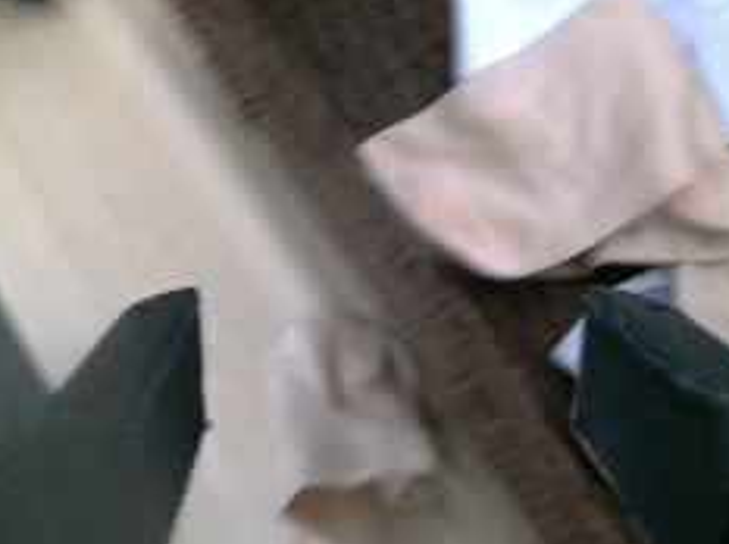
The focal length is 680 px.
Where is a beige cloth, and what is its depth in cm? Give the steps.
Pixel: (574, 139)
Edge pixels: (448, 252), (702, 92)
Apparent size = √((702 - 448)² + (252 - 92)²) = 300 px
Physical size ≈ 9.6 cm
Depth = focal length × physical size / apparent size = 680 × 9.6 / 300 = 21.8 cm
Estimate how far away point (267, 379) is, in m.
0.281
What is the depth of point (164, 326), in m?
0.090
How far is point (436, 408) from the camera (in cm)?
26.6
